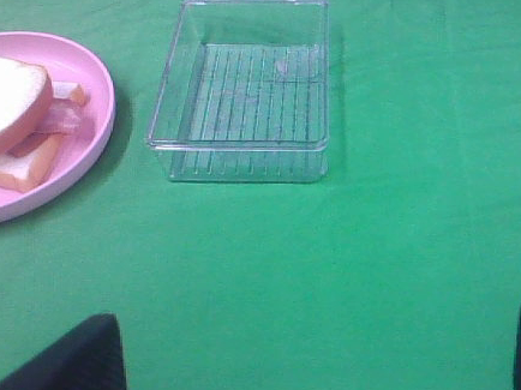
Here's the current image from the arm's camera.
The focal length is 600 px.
What's the distance from my viewpoint to the sandwich? 433 mm
Is the gripper more to the left than the sandwich is? Reply YES or NO. NO
